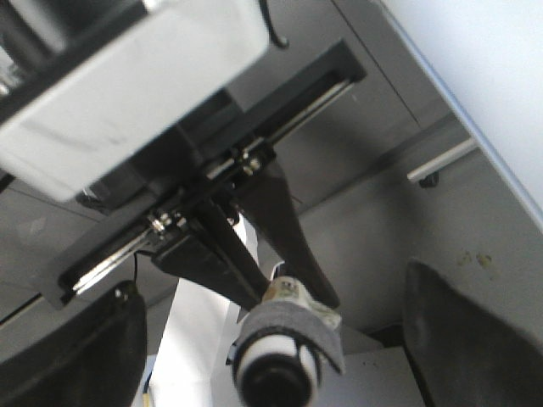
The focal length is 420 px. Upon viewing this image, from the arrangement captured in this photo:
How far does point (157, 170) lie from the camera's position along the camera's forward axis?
14.2 centimetres

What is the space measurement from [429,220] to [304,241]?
100.9 cm

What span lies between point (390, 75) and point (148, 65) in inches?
34.75

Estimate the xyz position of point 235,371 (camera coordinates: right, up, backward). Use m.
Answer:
(-0.008, -0.044, -0.103)

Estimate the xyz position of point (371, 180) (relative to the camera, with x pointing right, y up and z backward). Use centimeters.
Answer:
(30.2, 4.0, -123.3)

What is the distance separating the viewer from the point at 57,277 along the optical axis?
17.2 centimetres

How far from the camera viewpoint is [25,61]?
11.8 cm

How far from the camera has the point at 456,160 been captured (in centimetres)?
112.0

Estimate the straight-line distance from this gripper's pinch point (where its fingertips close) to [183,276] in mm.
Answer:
62

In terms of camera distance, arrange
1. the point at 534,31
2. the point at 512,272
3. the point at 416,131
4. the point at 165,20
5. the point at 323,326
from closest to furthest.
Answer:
1. the point at 165,20
2. the point at 323,326
3. the point at 534,31
4. the point at 512,272
5. the point at 416,131

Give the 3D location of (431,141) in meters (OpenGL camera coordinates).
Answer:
(0.431, 0.139, -1.112)

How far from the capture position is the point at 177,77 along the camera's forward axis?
0.323 feet

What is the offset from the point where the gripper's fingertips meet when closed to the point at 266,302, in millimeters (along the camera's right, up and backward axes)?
(-4, -2, -13)

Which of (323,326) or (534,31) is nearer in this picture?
(323,326)

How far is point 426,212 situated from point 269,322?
108.7 cm

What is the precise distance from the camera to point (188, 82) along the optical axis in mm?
100

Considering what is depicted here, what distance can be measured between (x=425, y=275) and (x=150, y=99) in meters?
0.081

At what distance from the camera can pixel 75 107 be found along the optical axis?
93mm

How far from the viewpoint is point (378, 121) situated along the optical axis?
3.372ft

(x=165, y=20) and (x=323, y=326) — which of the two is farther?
(x=323, y=326)

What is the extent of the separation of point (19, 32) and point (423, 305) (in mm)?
129

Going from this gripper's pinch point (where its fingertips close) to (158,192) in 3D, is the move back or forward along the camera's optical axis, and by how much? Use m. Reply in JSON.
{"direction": "forward", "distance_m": 0.027}

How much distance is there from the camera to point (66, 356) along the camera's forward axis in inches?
3.00

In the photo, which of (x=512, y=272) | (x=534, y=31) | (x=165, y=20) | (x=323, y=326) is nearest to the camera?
(x=165, y=20)

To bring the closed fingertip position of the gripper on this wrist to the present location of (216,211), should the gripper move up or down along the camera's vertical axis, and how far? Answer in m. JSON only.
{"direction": "up", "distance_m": 0.025}

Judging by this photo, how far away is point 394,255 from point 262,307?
1.060 meters

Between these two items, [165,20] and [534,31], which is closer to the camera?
[165,20]
